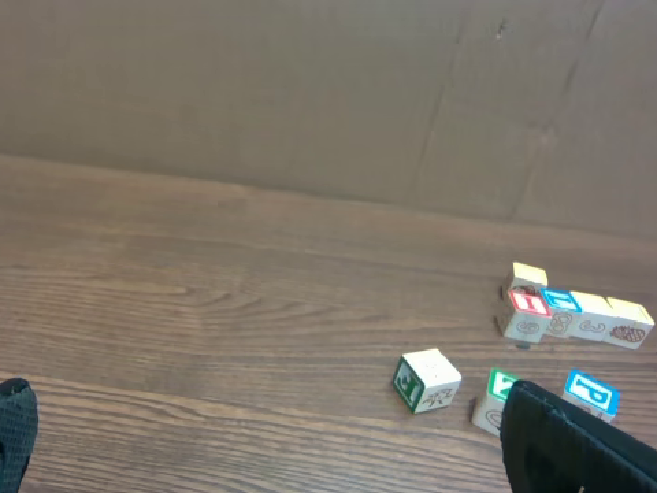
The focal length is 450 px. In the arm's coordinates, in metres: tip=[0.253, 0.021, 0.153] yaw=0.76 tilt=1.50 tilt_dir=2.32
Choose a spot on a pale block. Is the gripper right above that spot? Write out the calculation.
Pale block: at (631, 330)
Going straight down, the gripper lands: below the image
Error right in the image ≈ 0.343 m
Error up in the image ≈ 0.233 m
Image right, in the arm's axes = (cos(yaw), sin(yaw)) = (cos(0.76), sin(0.76)) = (0.725, 0.689)
Image up, in the arm's axes = (-sin(yaw), cos(yaw)) = (-0.689, 0.725)
Move = error right * image right + error up * image up = 0.343 * (0.725, 0.689) + 0.233 * (-0.689, 0.725) = (0.088, 0.405) m
New position = tip + move = (0.253, 0.021) + (0.088, 0.405) = (0.341, 0.426) m
Length of the move = sqrt(0.088^2 + 0.405^2) = 0.414 m
Lined up (within 0.02 m)? 0.414 >= 0.02, so no
